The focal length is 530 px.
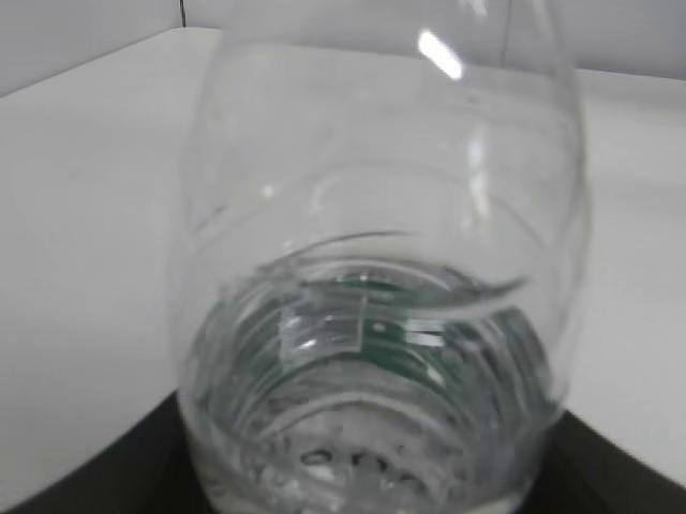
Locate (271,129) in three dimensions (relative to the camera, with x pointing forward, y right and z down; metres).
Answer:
(0.386, -0.052, -0.081)

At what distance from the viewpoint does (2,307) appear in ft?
0.737

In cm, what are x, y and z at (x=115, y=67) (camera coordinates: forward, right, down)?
(49.2, -21.1, -15.9)

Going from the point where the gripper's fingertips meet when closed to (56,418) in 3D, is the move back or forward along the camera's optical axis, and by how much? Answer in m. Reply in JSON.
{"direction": "forward", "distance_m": 0.062}

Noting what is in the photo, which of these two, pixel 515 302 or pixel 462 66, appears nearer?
pixel 515 302

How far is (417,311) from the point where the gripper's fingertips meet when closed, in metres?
0.097

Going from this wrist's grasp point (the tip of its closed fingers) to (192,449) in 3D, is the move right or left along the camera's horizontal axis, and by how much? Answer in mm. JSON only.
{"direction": "left", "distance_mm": 28}

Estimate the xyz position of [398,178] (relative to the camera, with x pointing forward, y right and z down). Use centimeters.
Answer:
(33.1, 3.5, -3.8)

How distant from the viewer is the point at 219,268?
0.831ft

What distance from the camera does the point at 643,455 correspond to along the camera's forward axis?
0.178m

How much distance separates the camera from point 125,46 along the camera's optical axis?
55.1 cm

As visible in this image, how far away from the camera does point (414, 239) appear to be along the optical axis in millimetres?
277

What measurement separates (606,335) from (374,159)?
0.182 metres

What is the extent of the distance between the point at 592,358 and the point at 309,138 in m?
0.236

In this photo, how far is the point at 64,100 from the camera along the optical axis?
1.380 feet

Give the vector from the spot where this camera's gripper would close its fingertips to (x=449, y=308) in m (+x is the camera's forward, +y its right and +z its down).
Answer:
(0.100, 0.042, -0.006)

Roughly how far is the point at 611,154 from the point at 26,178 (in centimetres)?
38.3

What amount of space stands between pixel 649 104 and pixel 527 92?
0.354 feet

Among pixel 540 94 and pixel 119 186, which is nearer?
pixel 119 186

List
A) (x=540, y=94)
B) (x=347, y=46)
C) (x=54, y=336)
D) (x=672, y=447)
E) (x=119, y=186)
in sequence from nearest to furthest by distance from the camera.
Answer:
(x=672, y=447), (x=54, y=336), (x=119, y=186), (x=540, y=94), (x=347, y=46)

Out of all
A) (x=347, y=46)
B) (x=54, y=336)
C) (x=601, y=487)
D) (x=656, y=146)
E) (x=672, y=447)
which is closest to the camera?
(x=601, y=487)

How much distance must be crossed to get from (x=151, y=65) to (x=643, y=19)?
47.7cm

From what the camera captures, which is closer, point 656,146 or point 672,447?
point 672,447

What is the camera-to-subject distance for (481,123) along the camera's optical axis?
1.324 feet

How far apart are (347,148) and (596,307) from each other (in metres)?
0.191

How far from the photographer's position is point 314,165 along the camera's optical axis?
343 millimetres

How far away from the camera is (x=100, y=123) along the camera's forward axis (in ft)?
1.267
